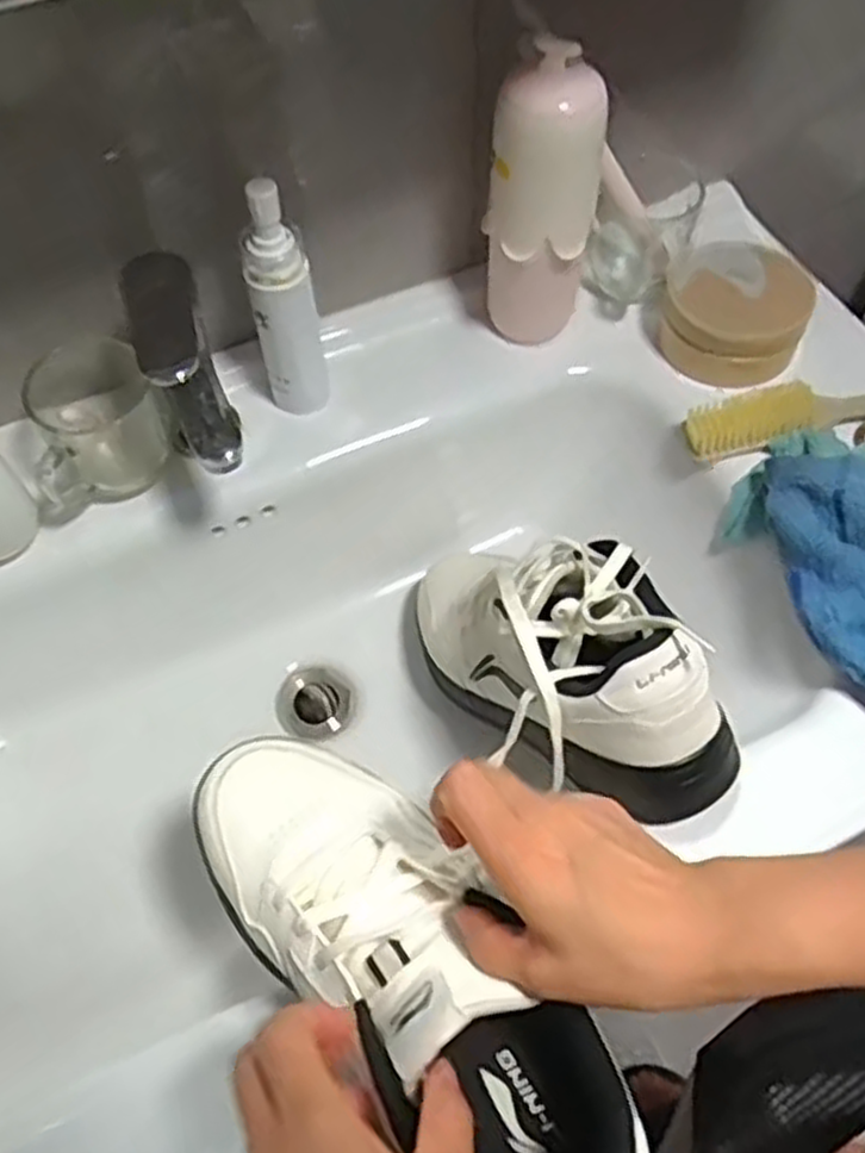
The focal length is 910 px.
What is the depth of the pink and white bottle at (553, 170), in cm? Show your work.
Endpoints: (561, 38), (526, 345)
Actual span ≈ 21.6 cm
Span in the image = √((561 - 526)² + (345 - 38)²) = 309 px
Distance = focal length · actual span / span in the image = 910 · 21.6 / 309 = 63.6 cm
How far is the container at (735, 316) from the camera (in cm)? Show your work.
Endpoints: (659, 315), (812, 315)
Actual span ≈ 11.5 cm
Span in the image = 812 - 659 = 153 px
Distance = focal length · actual span / span in the image = 910 · 11.5 / 153 = 68.4 cm
